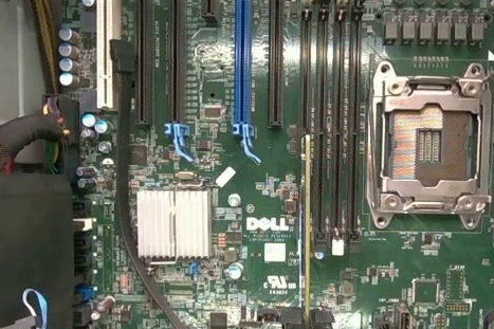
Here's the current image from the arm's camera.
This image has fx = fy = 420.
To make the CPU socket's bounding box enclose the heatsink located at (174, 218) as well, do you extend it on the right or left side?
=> left
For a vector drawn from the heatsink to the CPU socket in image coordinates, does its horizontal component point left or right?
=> right
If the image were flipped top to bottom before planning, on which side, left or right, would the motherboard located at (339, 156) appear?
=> right
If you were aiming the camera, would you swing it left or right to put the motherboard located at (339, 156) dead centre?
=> right
